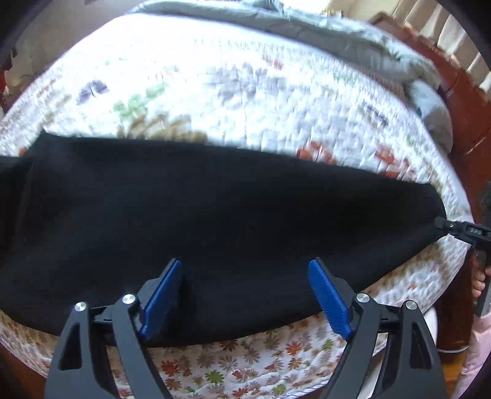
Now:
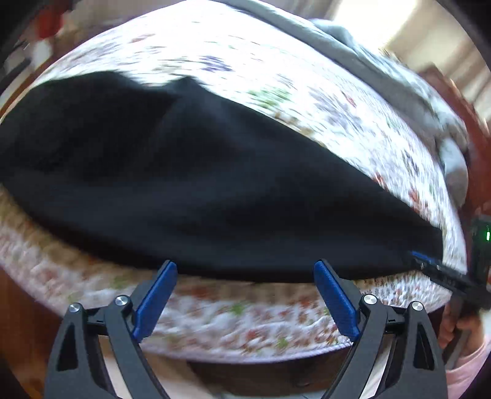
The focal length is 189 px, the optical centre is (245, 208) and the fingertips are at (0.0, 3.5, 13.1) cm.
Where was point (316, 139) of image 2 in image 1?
[188, 130]
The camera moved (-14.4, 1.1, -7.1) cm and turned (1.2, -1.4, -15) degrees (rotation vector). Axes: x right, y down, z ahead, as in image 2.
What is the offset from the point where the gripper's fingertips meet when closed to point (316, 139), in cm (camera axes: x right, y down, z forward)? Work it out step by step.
Same point in image 1: (188, 130)
Lens distortion: too large to triangulate
Estimated depth ≈ 26.5 cm
Right of the camera ≈ 11.0 cm
Down from the camera ≈ -10.7 cm
From the fingertips = (right, down, depth) − fingertips = (11.0, -10.7, 26.5) − (0.0, 3.5, 13.1) = (11.0, -14.2, 13.4) cm
Is that point where the fingertips would close? no
